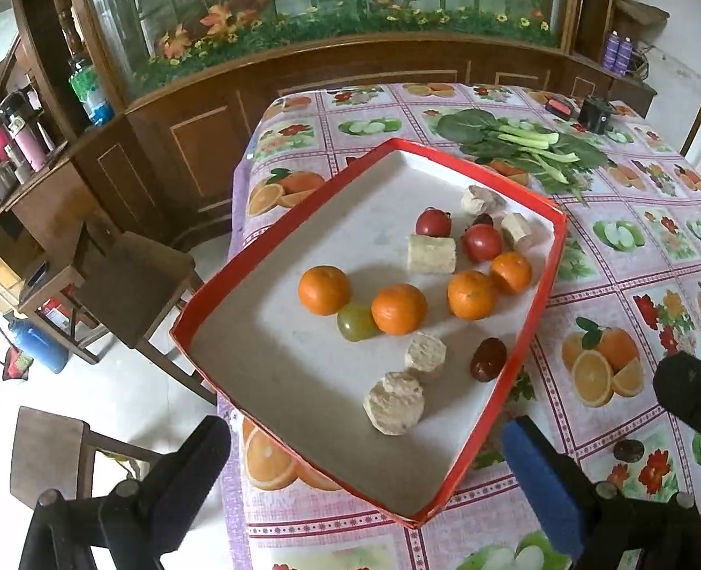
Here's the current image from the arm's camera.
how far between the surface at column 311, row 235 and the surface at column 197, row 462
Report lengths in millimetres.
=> 222 millimetres
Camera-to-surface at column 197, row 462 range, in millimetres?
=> 76 millimetres
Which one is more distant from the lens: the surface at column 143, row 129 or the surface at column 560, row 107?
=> The surface at column 143, row 129
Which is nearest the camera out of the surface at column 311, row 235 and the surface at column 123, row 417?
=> The surface at column 311, row 235
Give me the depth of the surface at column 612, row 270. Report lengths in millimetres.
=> 250 millimetres
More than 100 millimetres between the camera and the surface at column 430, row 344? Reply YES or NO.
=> YES
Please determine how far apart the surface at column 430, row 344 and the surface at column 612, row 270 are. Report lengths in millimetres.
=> 225 millimetres
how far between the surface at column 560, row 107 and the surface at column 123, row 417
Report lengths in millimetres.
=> 1544 millimetres
